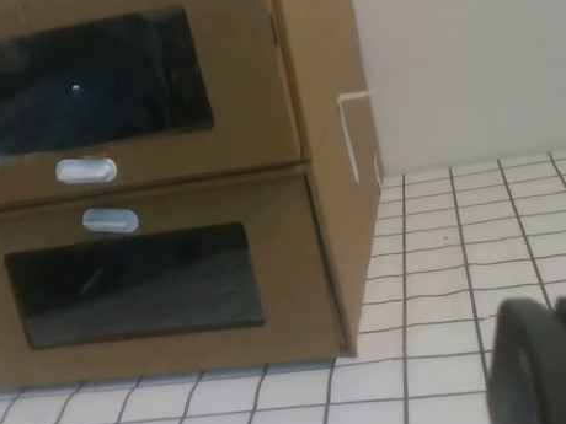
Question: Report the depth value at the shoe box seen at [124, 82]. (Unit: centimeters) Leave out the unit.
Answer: 43.6

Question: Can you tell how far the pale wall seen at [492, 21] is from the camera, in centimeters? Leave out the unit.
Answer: 73.5

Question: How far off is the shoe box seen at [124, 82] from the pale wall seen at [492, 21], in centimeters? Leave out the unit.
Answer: 43.5

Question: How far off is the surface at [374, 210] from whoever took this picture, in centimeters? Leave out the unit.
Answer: 71.2

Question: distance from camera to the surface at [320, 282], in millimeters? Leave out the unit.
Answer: 482

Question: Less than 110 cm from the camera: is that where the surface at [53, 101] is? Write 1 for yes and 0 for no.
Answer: 1

